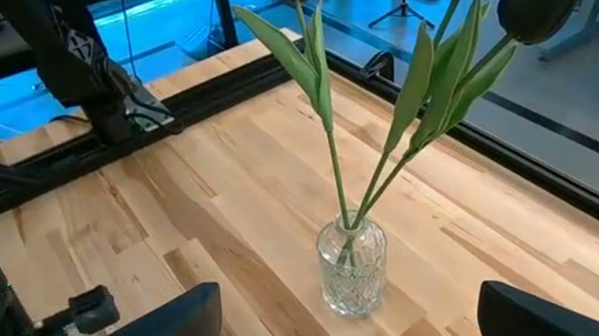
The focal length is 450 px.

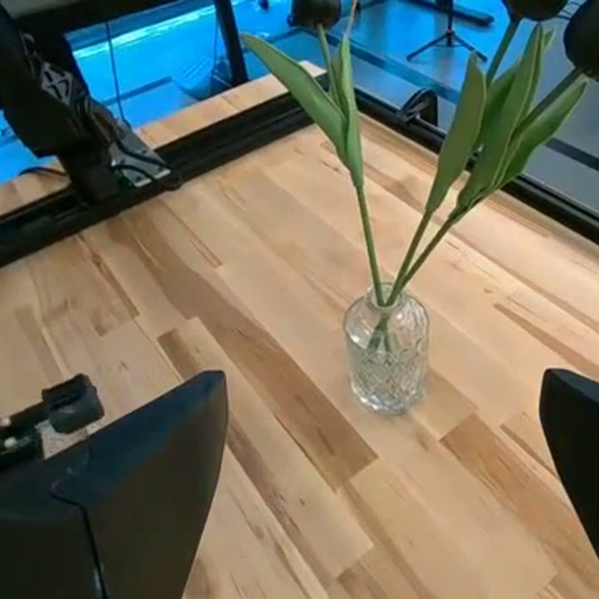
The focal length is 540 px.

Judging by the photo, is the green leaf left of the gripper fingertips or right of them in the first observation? right
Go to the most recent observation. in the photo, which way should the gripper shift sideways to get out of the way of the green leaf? left
